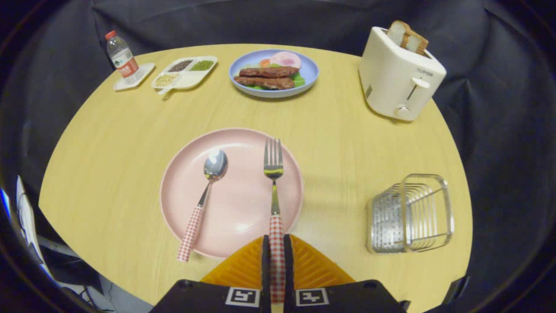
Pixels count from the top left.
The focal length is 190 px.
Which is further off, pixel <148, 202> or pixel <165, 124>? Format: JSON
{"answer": "pixel <165, 124>"}
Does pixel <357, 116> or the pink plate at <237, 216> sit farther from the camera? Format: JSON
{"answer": "pixel <357, 116>"}
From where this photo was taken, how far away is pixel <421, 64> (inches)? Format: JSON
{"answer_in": 8.5}
